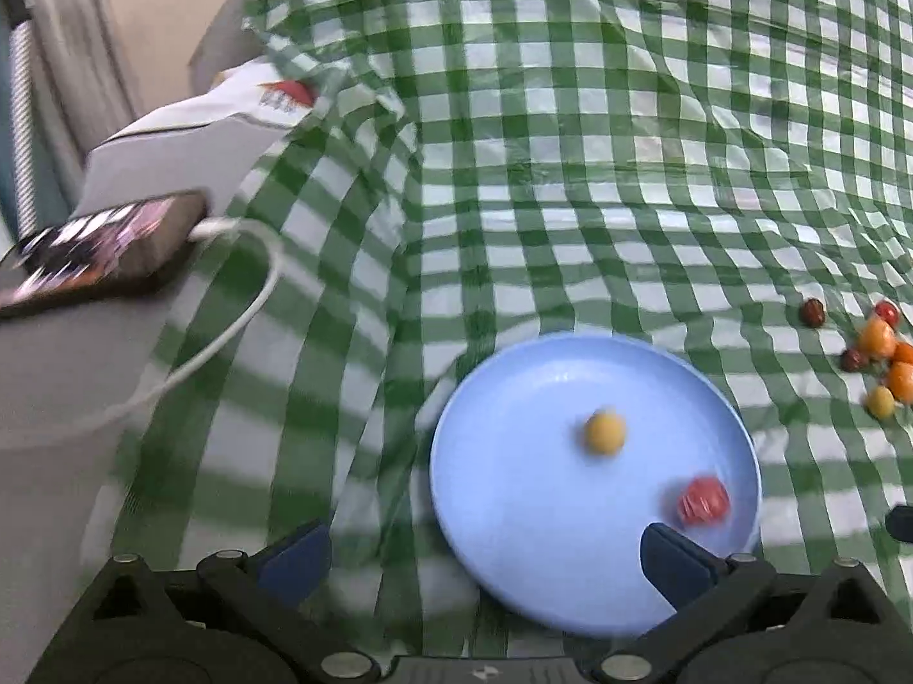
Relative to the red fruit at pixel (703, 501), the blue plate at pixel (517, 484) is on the left in the image.
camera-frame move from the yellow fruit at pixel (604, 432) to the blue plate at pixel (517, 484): 5.3 cm left, 3.0 cm down and 0.0 cm forward
